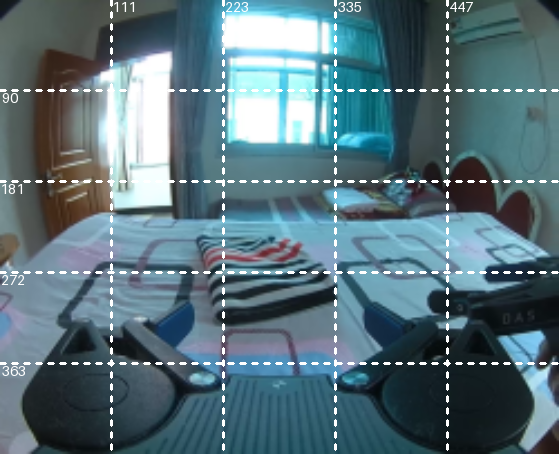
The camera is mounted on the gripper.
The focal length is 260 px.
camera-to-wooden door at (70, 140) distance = 1.38 meters
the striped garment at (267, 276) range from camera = 0.51 meters
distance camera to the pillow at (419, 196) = 1.75 meters
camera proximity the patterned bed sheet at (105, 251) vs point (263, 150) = the patterned bed sheet at (105, 251)
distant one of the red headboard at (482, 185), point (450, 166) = point (450, 166)
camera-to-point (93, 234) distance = 0.64 meters
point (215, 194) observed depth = 2.15 meters
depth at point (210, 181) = 2.11 meters
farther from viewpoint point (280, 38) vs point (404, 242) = point (280, 38)
